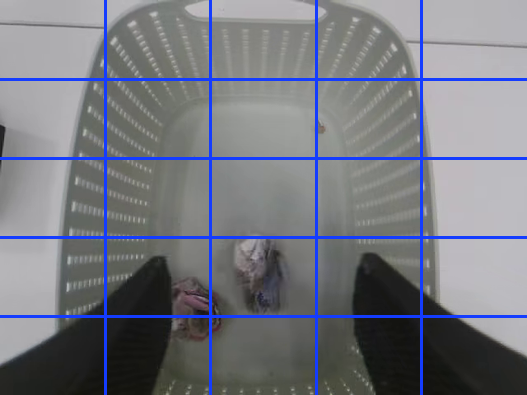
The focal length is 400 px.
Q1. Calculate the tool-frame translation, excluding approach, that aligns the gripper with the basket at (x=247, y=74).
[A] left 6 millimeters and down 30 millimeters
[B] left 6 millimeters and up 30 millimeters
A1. [B] left 6 millimeters and up 30 millimeters

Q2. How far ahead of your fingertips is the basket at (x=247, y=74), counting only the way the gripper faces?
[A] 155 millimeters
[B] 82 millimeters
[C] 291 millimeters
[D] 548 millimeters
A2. [A] 155 millimeters

